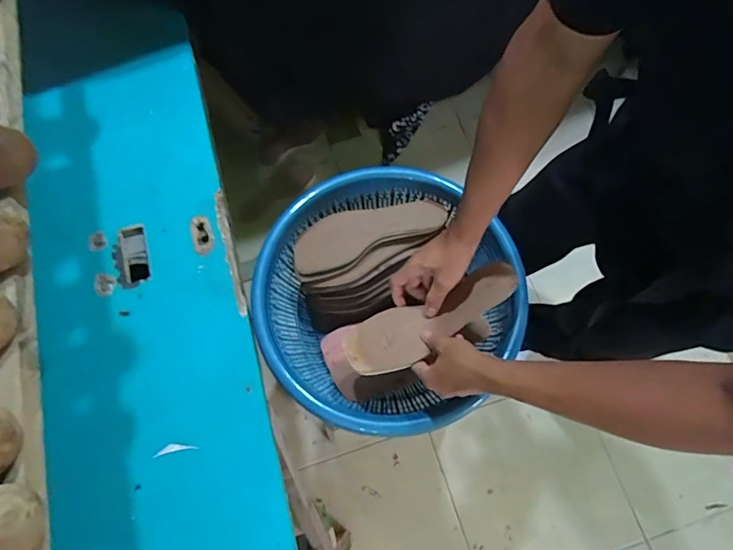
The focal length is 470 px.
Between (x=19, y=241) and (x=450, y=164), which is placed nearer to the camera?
(x=19, y=241)

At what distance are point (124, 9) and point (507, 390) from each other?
780 mm

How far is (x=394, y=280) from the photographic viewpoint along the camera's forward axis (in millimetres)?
622

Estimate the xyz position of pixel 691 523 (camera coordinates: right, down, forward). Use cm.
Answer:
(74.6, 56.9, 106.7)

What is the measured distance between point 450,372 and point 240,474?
0.301 metres

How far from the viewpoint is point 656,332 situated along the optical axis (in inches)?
23.38

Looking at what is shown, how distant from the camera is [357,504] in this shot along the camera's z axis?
110.1 centimetres

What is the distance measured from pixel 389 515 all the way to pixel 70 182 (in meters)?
0.945

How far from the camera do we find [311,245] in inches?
28.23

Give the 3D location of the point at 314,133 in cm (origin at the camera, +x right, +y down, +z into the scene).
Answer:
(-16.0, -43.0, 142.2)

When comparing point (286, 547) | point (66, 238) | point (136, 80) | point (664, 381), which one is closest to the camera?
point (664, 381)

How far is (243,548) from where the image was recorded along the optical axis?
567 mm

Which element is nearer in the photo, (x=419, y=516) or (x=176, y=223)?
(x=176, y=223)

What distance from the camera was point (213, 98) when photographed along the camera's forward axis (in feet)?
4.531

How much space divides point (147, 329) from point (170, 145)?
0.940 ft

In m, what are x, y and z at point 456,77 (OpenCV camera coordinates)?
(0.260, -0.572, 1.350)

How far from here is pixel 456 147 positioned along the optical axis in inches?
53.03

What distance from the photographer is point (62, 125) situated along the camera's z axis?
0.727 metres

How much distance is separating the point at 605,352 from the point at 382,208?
1.311 feet

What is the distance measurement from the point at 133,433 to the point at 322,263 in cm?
34.0

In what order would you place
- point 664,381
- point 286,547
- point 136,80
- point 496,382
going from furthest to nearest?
point 136,80
point 286,547
point 496,382
point 664,381

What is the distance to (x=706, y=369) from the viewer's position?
0.365m
